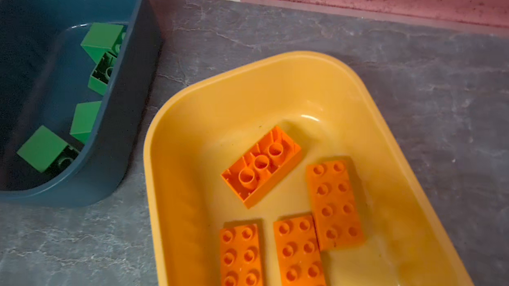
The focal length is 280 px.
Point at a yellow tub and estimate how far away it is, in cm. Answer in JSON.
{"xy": [173, 155], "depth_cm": 21.9}
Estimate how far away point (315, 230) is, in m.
0.215
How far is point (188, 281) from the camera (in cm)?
18.3
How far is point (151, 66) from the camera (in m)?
0.294
